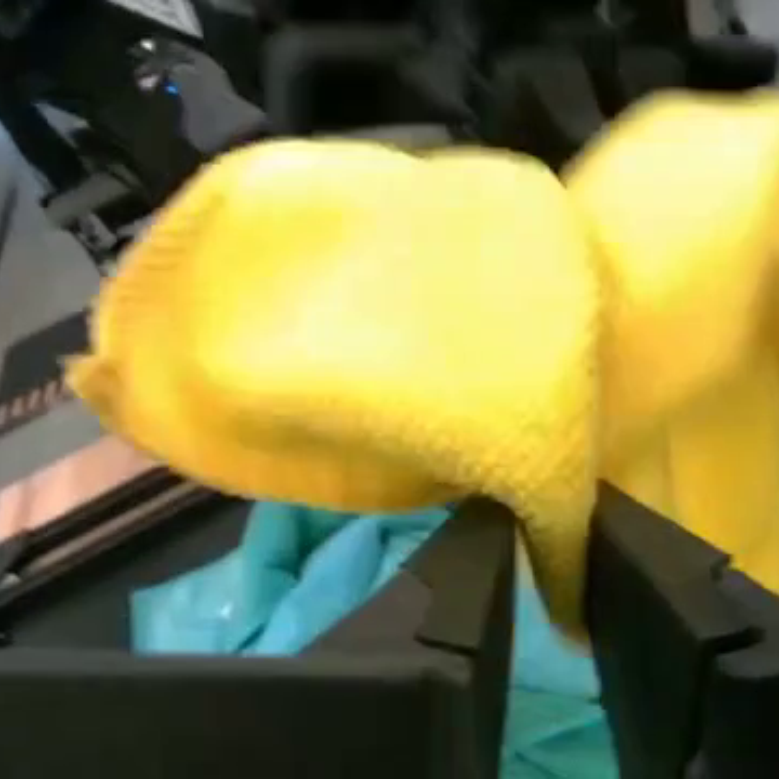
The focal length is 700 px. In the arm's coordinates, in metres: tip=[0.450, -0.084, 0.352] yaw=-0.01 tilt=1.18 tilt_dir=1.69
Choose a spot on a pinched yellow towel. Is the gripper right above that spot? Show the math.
Pinched yellow towel: at (405, 332)
Where the gripper would land: (551, 518)
Offset right in the image: about -0.014 m
Offset up in the image: about 0.020 m
Image right, in the arm's axes = (cos(yaw), sin(yaw)) = (cos(-0.01), sin(-0.01)) = (1.000, -0.010)
Image up, in the arm's axes = (-sin(yaw), cos(yaw)) = (0.010, 1.000)
Move = offset right * image right + offset up * image up = -0.014 * (1.000, -0.010) + 0.020 * (0.010, 1.000) = (-0.014, 0.020) m
Goal = tip + move = (0.450, -0.084) + (-0.014, 0.020) = (0.436, -0.064) m
Distance to move = sqrt((-0.014)^2 + 0.020^2) = 0.024 m
Lined up (within 0.02 m)? 0.024 >= 0.02, so no
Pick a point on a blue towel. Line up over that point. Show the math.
Blue towel: at (267, 598)
Where the gripper would land: (551, 518)
Offset right in the image: about -0.221 m
Offset up in the image: about 0.154 m, after correcting for the viewing angle (in raw pixels, the point is below the landing spot)
Image right, in the arm's axes = (cos(yaw), sin(yaw)) = (cos(-0.01), sin(-0.01)) = (1.000, -0.010)
Image up, in the arm's axes = (-sin(yaw), cos(yaw)) = (0.010, 1.000)
Move = offset right * image right + offset up * image up = -0.221 * (1.000, -0.010) + 0.154 * (0.010, 1.000) = (-0.219, 0.156) m
Goal = tip + move = (0.450, -0.084) + (-0.219, 0.156) = (0.231, 0.072) m
Distance to move = sqrt((-0.219)^2 + 0.156^2) = 0.269 m
Lined up to begin with (within 0.02 m)? 0.269 >= 0.02, so no
